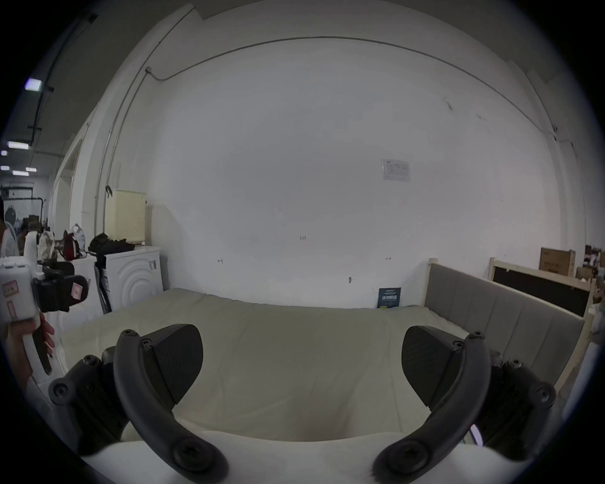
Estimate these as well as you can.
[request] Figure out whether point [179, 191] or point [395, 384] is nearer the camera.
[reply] Point [395, 384].
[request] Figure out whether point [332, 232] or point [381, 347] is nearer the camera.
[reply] Point [381, 347].
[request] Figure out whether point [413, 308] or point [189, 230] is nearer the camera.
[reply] Point [413, 308].
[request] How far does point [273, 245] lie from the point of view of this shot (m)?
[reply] 1.246 meters.
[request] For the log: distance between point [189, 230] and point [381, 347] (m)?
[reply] 1.577 meters.
